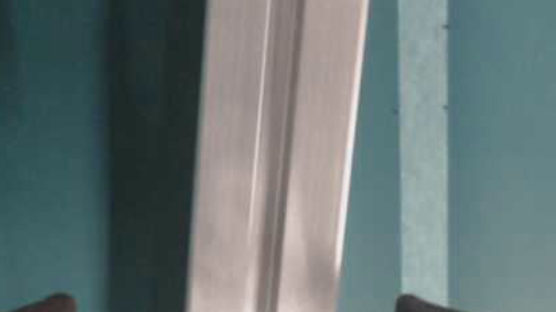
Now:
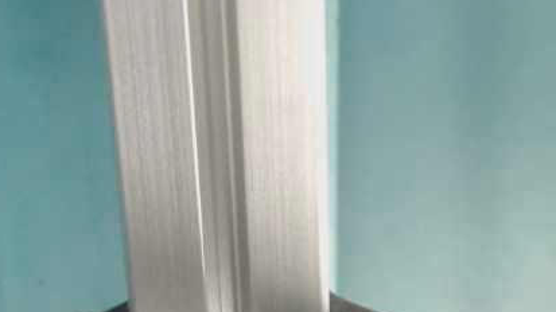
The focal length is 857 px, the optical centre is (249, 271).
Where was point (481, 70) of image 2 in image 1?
out of view
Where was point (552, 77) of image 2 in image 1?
out of view
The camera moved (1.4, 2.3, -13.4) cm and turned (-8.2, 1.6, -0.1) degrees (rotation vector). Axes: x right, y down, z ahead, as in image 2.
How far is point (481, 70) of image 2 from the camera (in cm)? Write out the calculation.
Match in image 1: out of view, so can't triangulate
Estimated depth ≈ 32.9 cm
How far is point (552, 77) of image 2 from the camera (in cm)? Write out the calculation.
Match in image 1: out of view, so can't triangulate
Estimated depth ≈ 32.9 cm
